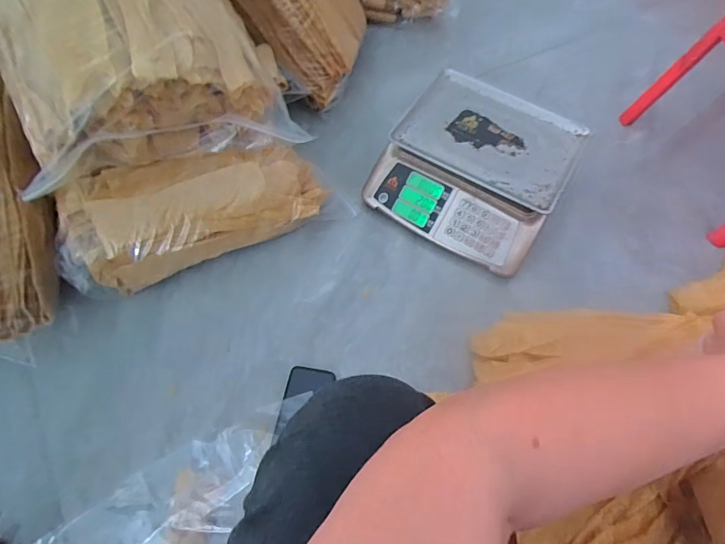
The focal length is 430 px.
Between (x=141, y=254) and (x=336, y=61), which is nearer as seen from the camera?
(x=141, y=254)

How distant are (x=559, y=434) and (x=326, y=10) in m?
0.94

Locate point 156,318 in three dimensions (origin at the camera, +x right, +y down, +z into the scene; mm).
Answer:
(-356, 80, 785)

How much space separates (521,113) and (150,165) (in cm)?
69.9

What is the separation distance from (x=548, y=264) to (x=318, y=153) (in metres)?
0.54

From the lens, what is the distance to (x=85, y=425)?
2.510 feet

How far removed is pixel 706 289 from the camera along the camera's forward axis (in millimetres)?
732

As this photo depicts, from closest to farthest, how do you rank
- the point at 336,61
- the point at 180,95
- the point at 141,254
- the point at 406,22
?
1. the point at 180,95
2. the point at 141,254
3. the point at 336,61
4. the point at 406,22

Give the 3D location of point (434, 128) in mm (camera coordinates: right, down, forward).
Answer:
(144, -282, 843)

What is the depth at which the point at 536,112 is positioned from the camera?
0.86m

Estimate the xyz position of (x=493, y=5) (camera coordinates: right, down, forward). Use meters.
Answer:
(0.366, -0.740, 1.181)

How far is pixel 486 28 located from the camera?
3.744 ft

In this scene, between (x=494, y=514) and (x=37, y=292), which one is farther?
(x=37, y=292)

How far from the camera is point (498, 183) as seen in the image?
78.8 centimetres

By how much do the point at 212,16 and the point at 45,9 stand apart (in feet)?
0.68

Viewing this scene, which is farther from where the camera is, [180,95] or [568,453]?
[180,95]

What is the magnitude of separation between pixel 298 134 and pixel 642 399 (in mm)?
649

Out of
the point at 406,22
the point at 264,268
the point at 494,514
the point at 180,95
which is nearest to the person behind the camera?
the point at 494,514

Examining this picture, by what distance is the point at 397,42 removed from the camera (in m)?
1.12

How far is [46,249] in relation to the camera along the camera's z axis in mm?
737

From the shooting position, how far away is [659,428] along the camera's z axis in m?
0.23

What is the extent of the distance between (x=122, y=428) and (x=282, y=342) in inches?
11.37

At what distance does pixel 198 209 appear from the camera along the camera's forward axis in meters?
0.74
